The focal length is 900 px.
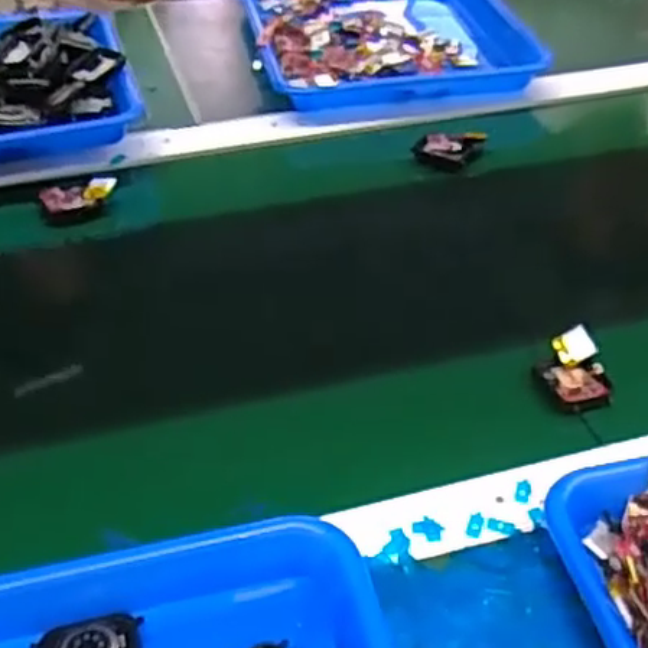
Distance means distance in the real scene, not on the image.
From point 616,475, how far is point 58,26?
2.011 feet

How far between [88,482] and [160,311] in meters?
0.507

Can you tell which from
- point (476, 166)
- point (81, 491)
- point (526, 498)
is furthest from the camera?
point (476, 166)

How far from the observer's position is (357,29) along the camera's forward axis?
88.7 cm

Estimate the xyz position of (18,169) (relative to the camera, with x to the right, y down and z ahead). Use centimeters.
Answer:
(-22.9, -11.2, 71.2)

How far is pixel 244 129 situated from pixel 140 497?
0.316 m

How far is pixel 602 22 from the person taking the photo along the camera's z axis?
1.055 m

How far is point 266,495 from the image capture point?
2.153 feet

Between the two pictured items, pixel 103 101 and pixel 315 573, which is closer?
pixel 315 573

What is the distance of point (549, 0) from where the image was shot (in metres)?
1.102

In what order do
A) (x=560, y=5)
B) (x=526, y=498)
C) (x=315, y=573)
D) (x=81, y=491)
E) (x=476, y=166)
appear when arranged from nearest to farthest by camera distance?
(x=315, y=573) < (x=526, y=498) < (x=81, y=491) < (x=476, y=166) < (x=560, y=5)

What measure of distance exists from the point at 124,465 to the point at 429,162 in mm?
333

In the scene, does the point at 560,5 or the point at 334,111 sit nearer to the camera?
the point at 334,111

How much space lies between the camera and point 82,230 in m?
0.685

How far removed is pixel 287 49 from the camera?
2.745ft

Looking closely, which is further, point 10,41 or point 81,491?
point 10,41

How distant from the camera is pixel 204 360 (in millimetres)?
1164

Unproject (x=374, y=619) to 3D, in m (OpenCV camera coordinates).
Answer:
(0.022, 0.128, 0.375)

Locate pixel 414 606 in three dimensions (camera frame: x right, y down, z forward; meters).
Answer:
(0.042, 0.133, 0.406)

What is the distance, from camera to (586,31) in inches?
42.57

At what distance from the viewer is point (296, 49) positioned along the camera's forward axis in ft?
2.755

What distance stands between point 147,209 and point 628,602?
48.7 centimetres

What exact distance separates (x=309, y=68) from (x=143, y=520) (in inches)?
16.59
